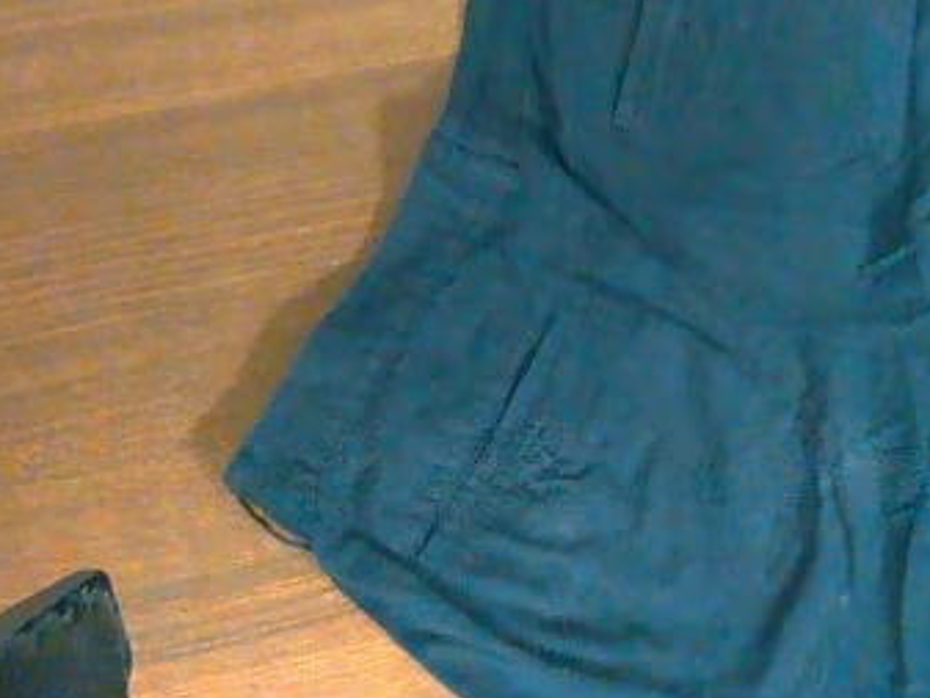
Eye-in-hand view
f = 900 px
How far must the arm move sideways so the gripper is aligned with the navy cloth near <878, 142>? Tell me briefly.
Something like 16.4 centimeters right.

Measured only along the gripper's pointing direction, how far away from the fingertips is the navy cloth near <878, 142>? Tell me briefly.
Still 38.9 centimeters.

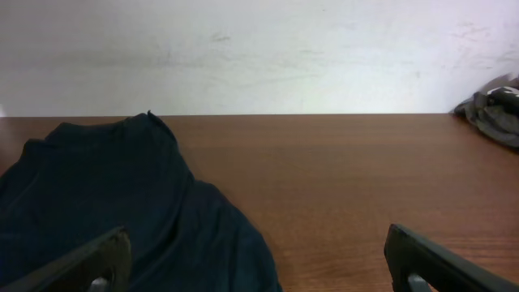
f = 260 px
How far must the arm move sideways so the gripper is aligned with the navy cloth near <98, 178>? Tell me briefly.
Something like 23.4 centimeters left.

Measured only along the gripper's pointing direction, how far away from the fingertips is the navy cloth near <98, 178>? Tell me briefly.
Still 24.7 centimeters.

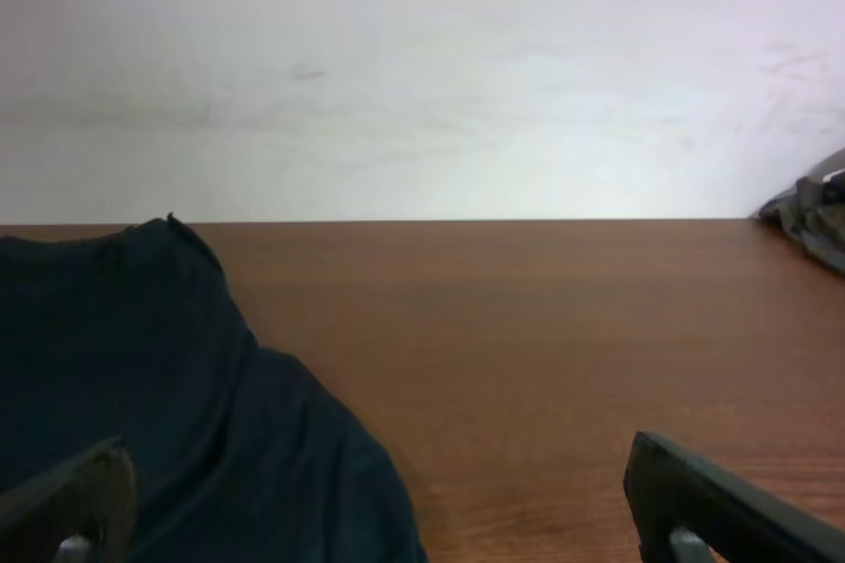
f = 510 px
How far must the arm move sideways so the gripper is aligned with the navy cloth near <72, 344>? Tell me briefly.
Something like 23.4 centimeters left.

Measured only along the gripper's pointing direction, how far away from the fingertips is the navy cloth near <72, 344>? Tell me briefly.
Still 24.7 centimeters.

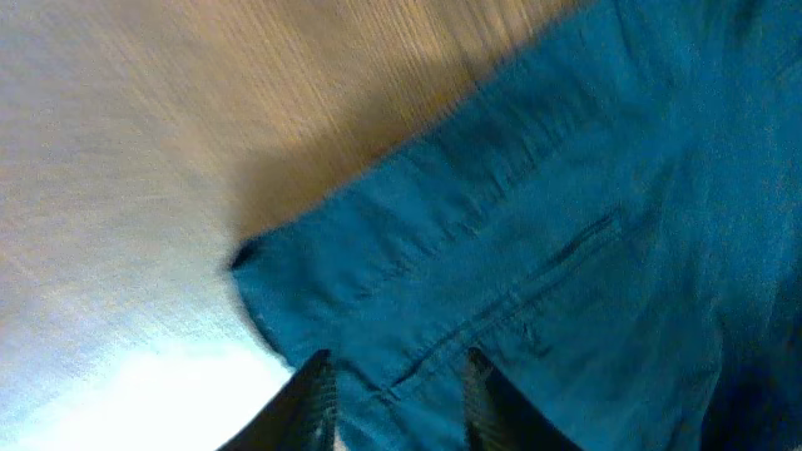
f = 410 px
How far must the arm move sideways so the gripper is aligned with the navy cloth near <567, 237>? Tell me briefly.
Something like 8.2 centimeters right.

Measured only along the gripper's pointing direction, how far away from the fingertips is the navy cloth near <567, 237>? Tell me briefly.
Still 10.8 centimeters.

